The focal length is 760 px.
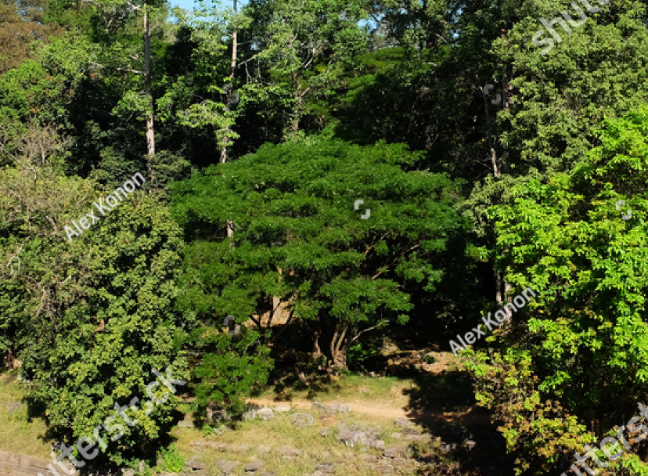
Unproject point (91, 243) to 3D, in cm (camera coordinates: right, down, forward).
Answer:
(-596, 15, 1981)

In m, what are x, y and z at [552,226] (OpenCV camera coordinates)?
(4.85, -0.24, 15.93)

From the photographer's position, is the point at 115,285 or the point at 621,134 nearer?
the point at 621,134

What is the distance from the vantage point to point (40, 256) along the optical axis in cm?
2130

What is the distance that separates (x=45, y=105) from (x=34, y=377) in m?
13.2

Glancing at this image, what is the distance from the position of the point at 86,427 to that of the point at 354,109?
51.6 feet

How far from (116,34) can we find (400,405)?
63.1ft

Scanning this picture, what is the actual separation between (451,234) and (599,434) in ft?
28.3

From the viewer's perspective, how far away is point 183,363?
20.4m

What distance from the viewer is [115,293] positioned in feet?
65.2

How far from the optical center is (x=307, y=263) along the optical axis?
20546 millimetres

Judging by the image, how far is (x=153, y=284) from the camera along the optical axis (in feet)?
65.4

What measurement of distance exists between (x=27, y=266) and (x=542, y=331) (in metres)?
14.4

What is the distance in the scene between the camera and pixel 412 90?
28366mm

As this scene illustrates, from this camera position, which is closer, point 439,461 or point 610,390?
point 610,390

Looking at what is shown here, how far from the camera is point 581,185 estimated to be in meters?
16.7

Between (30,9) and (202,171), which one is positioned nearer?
(202,171)

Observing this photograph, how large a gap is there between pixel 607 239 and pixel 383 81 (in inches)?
625

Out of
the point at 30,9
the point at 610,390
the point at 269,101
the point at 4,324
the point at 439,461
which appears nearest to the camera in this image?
the point at 610,390

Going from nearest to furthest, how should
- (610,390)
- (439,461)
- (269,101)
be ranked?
(610,390) < (439,461) < (269,101)

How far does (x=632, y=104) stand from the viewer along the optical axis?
1970cm

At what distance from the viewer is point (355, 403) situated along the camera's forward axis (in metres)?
22.6

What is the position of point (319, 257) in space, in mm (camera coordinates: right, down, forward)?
(-107, 526, 20858)
